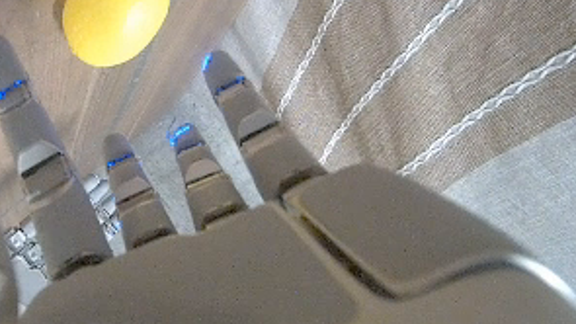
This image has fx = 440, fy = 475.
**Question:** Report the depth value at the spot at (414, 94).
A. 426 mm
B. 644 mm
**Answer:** B. 644 mm

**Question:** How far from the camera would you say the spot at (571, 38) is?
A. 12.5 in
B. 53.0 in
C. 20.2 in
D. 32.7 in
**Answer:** C. 20.2 in

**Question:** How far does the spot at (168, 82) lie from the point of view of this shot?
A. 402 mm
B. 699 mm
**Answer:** B. 699 mm

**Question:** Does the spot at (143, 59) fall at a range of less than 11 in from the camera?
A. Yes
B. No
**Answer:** B. No

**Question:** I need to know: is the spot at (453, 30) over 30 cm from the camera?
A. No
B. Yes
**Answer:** B. Yes

